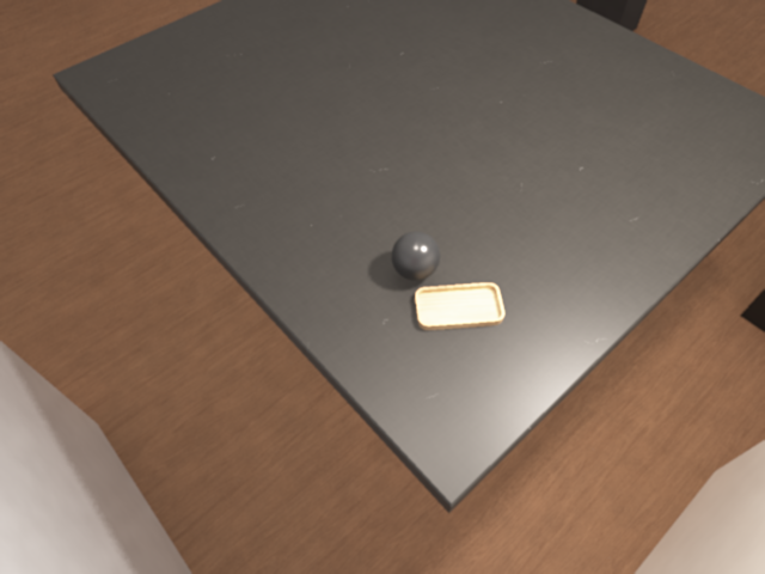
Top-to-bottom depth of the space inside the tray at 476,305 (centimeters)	0.8
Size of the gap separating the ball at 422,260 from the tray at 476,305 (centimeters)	1.0
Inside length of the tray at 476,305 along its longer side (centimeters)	9.1
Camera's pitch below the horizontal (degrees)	56
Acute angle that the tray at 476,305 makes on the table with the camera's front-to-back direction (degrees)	87
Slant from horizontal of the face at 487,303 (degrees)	0
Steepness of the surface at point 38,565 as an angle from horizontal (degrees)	90
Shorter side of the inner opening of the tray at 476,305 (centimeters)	4.6
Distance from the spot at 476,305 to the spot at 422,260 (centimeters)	8.3
